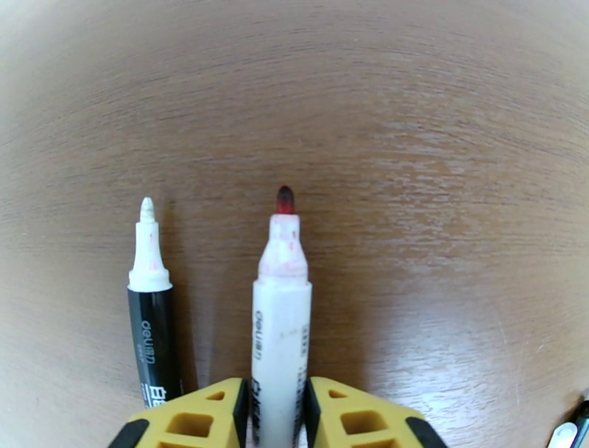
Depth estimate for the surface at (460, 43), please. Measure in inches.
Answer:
3.1 in.
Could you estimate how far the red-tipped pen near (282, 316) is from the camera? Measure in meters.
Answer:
0.078 m.
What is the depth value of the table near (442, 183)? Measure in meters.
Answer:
0.083 m.
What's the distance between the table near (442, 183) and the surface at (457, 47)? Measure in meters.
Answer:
0.052 m.
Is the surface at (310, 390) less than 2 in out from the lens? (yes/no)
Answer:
No.
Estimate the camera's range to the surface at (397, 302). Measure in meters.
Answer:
0.087 m.
